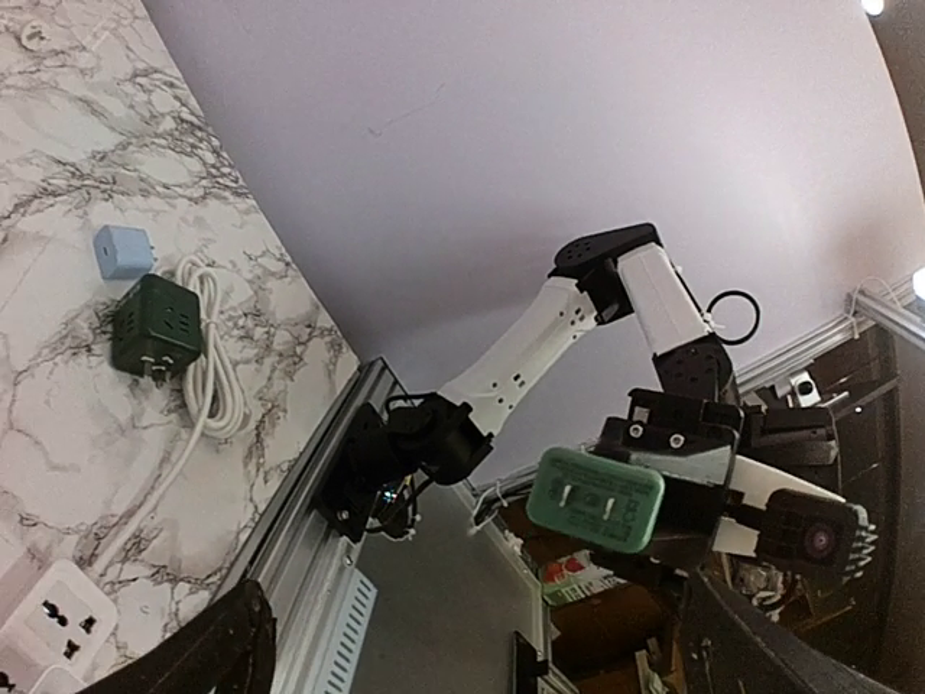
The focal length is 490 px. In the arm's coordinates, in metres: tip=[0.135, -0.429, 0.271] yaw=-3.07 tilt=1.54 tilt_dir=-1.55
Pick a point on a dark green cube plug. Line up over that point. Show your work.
Dark green cube plug: pixel (155, 321)
Where the gripper would land: (44, 668)
Offset right in the image ≈ -0.087 m, after correcting for the viewing angle (in raw pixels, the point is right of the landing spot)
Offset up in the image ≈ 0.213 m
Image right, in the arm's axes = (cos(yaw), sin(yaw)) = (cos(-3.07), sin(-3.07)) = (-0.997, -0.072)
Image up, in the arm's axes = (-sin(yaw), cos(yaw)) = (0.072, -0.997)
Move = offset right · image right + offset up · image up = -0.087 · (-0.997, -0.072) + 0.213 · (0.072, -0.997) = (0.102, -0.206) m
New position = tip + move = (0.135, -0.429) + (0.102, -0.206) = (0.237, -0.635) m
Length of the move = √(0.102² + (-0.206)²) = 0.230 m
Lined up to begin with (within 0.02 m)? 0.230 ≥ 0.02, so no
